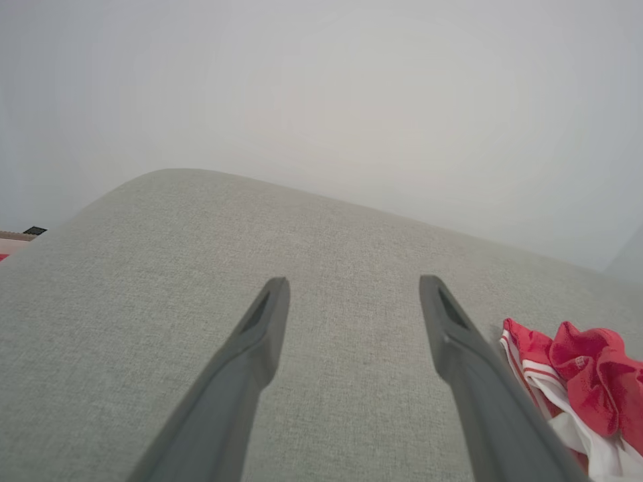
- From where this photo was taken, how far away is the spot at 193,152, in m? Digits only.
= 0.683
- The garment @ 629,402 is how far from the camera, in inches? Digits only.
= 7.3
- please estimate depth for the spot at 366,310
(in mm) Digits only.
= 290
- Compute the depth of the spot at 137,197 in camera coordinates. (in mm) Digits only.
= 406
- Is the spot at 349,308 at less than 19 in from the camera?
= Yes.
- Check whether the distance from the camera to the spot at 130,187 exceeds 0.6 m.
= No.
